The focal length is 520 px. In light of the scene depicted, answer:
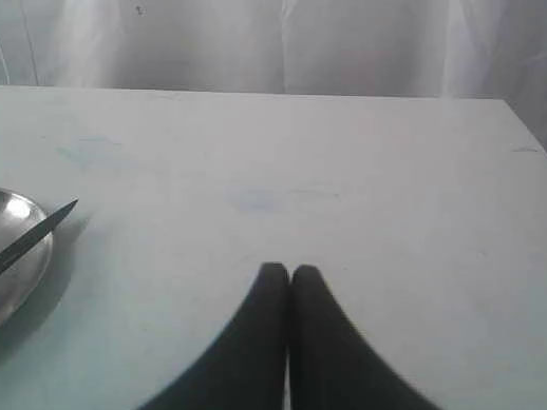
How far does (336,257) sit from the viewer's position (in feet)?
1.45

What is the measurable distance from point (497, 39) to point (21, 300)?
2.159 ft

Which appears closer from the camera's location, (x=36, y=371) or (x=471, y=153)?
(x=36, y=371)

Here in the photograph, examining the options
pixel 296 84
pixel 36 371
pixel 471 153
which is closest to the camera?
pixel 36 371

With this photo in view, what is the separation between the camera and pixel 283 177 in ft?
1.84

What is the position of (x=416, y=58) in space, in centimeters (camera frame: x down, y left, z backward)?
(-21.9, -21.4, -76.1)

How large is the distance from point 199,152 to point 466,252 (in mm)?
330

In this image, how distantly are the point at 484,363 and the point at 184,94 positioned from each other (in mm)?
597

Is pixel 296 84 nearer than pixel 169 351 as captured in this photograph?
No

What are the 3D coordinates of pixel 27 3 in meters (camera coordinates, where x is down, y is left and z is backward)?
(-0.312, 0.379, -0.801)

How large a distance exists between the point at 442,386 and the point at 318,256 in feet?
0.49

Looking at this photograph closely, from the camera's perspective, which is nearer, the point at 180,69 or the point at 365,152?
the point at 365,152

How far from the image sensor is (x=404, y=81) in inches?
30.63

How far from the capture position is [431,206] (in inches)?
19.58

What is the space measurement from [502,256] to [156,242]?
29.6cm

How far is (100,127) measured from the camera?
70.6 cm

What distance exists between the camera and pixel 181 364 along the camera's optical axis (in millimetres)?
358

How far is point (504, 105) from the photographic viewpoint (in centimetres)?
69.6

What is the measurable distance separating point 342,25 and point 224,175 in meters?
0.33

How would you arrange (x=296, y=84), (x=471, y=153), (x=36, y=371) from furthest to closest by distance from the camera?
(x=296, y=84)
(x=471, y=153)
(x=36, y=371)

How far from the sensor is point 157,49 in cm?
81.2

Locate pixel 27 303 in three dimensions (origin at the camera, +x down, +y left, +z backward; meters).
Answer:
(0.074, 0.188, -0.416)

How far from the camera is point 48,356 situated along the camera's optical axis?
0.37m
